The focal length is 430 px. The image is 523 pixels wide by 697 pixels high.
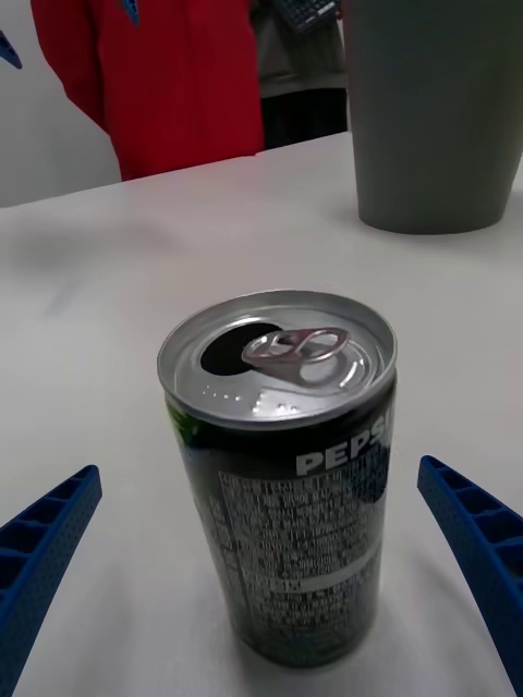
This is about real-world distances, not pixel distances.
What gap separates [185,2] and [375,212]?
0.668 m

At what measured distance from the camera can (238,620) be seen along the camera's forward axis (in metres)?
0.128

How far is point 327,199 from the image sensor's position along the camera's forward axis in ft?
1.880

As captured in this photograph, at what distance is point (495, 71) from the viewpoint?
0.341 meters

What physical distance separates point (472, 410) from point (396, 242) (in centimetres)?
24.9

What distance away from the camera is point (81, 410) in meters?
0.245

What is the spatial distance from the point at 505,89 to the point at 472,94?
2.7 cm

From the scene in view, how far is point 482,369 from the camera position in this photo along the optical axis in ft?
0.792

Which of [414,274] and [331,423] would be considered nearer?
[331,423]

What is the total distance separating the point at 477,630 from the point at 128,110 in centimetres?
98.7

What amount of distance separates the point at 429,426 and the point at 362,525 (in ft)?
0.420

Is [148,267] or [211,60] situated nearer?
[148,267]

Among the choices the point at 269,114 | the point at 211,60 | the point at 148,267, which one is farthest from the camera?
the point at 269,114

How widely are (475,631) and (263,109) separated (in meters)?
1.585

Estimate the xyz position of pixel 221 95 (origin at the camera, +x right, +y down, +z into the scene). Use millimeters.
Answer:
(-74, -539, 890)

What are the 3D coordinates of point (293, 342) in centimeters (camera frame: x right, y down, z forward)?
(0.8, -0.2, 9.7)

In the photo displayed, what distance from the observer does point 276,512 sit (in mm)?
86

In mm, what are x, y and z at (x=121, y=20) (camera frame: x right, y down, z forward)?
(-251, -615, 782)

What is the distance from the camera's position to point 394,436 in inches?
8.14

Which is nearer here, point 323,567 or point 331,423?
point 331,423

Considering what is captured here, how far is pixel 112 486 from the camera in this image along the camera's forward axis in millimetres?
194

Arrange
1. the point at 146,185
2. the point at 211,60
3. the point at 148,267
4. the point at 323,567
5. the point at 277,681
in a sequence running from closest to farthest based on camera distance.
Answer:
the point at 323,567
the point at 277,681
the point at 148,267
the point at 146,185
the point at 211,60

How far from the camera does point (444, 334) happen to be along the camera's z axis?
0.905 feet
